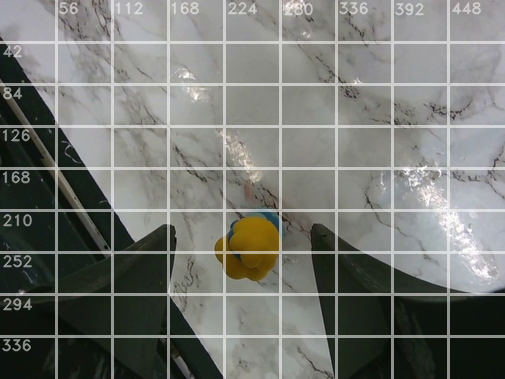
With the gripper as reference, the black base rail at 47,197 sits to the left.
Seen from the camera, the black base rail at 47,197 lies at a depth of 9.2 inches.
